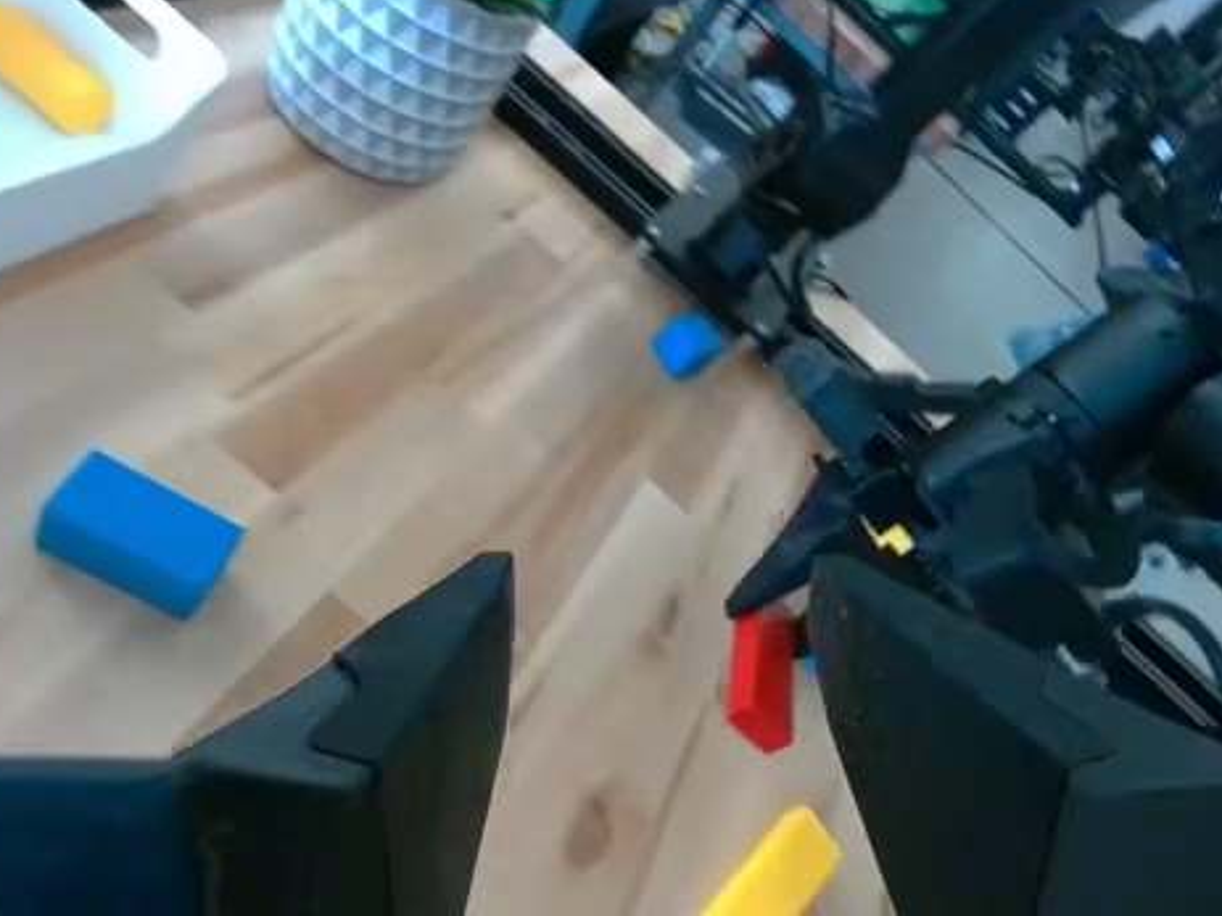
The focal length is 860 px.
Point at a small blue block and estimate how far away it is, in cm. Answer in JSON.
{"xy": [122, 529], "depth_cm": 30.0}
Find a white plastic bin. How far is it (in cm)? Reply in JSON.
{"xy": [17, 188], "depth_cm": 32.6}
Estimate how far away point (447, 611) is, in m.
0.09
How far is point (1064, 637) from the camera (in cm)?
31.9
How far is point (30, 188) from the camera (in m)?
0.33
